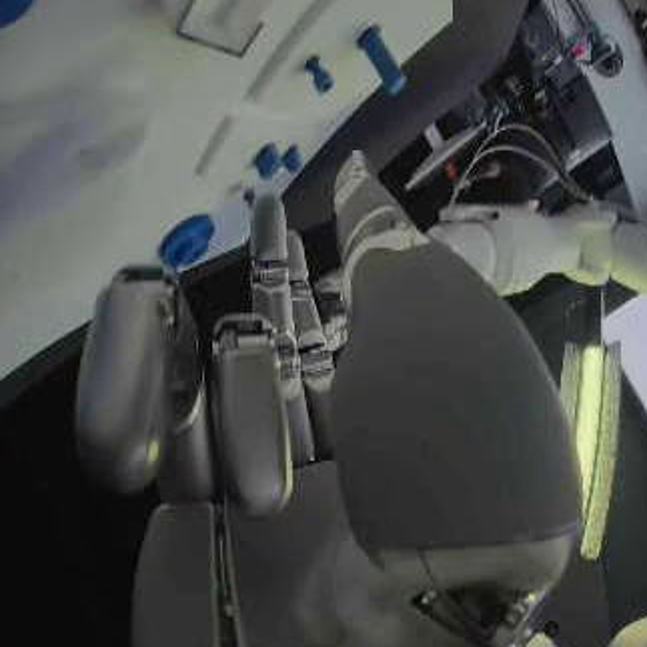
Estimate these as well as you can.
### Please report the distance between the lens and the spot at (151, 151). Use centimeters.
13.6 cm

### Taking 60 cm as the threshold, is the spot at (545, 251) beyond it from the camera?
nope

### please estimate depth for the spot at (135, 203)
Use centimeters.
16.2 cm

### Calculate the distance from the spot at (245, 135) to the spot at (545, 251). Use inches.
17.8 in

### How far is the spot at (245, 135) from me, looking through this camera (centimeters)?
18.7 cm

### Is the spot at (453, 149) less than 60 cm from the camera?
nope

